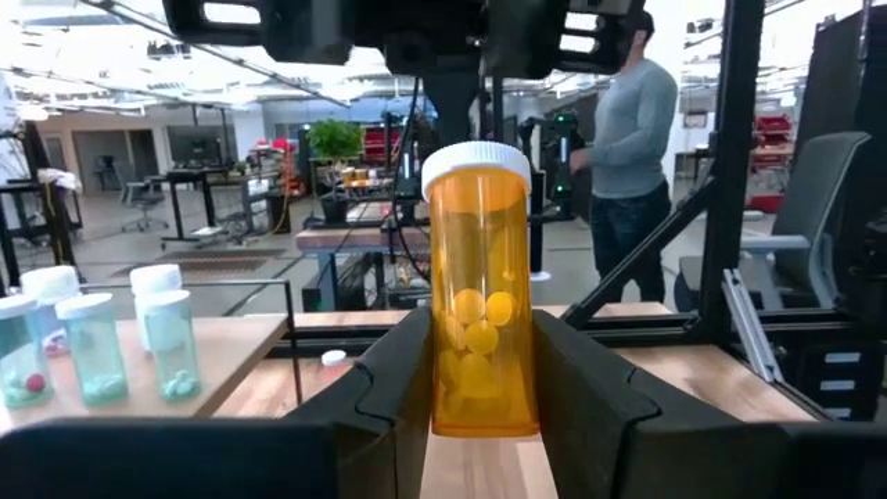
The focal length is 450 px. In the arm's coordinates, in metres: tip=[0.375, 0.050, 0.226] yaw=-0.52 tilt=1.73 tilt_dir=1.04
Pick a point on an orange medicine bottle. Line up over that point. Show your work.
Orange medicine bottle: pixel (481, 298)
Going straight down, the gripper lands at: (488, 331)
Gap right in the picture ≈ -0.002 m
Gap up in the picture ≈ -0.010 m (measured parallel to the ground, though from here the point appears above the landing spot)
Picture right, in the arm's axes = (cos(yaw), sin(yaw)) = (cos(-0.52), sin(-0.52)) = (0.868, -0.497)
Picture up, in the arm's axes = (-sin(yaw), cos(yaw)) = (0.497, 0.868)
Move = gap right × picture right + gap up × picture up = -0.002 × (0.868, -0.497) + (-0.010) × (0.497, 0.868) = (-0.007, -0.008) m
New position = tip + move = (0.375, 0.050) + (-0.007, -0.008) = (0.368, 0.042) m
Distance to move = √((-0.007)² + (-0.008)²) = 0.011 m
Lined up before the move (within 0.02 m)? 0.011 < 0.02, so yes
